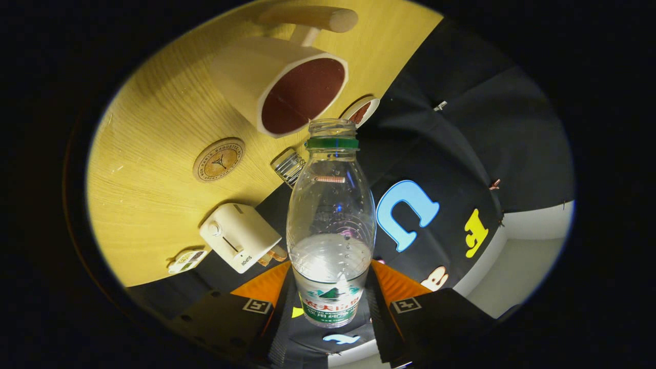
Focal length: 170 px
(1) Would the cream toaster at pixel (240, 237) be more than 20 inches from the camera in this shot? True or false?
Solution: False.
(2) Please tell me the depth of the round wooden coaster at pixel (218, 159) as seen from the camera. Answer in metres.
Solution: Around 0.213 metres.
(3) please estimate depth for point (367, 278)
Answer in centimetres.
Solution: 11.1 centimetres.
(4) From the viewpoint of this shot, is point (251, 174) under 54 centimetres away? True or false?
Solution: True.
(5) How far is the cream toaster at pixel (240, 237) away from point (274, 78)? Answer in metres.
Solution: About 0.322 metres, straight-line.
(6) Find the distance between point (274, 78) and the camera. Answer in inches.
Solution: It's roughly 2.4 inches from the lens.
